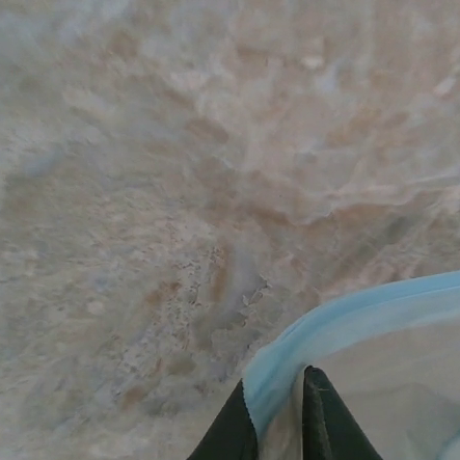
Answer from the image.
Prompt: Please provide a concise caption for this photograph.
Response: A dark gripper meets the light blue edge of a translucent item on a stone-patterned surface.

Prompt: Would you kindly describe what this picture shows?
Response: The picture shows a close view of a mottled beige and grey surface, with dark gripper fingers at the bottom beside a translucent item that has a curved, light blue border.

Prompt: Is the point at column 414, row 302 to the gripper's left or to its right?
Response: Right

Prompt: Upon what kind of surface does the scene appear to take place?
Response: A mottled, stone-like surface

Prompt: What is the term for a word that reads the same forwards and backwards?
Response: Such a word is called a palindrome.

